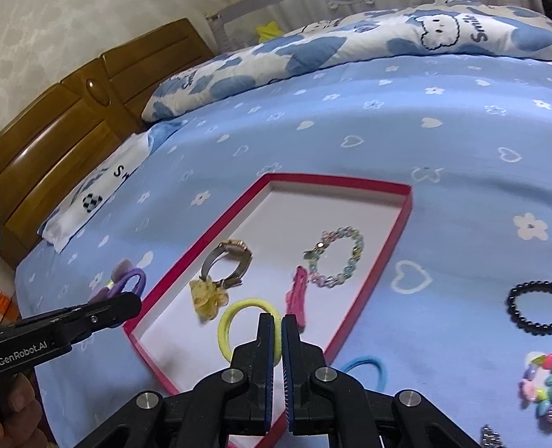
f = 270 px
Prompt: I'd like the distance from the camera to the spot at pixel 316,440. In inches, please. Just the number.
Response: 5.5

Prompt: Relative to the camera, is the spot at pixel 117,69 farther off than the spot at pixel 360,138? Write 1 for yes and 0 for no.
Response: 1

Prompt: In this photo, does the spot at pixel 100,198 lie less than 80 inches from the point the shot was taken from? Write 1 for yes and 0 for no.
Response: 1

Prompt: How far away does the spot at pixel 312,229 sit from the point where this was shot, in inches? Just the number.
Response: 12.1

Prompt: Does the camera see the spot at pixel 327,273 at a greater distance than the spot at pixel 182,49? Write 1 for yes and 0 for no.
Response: 0

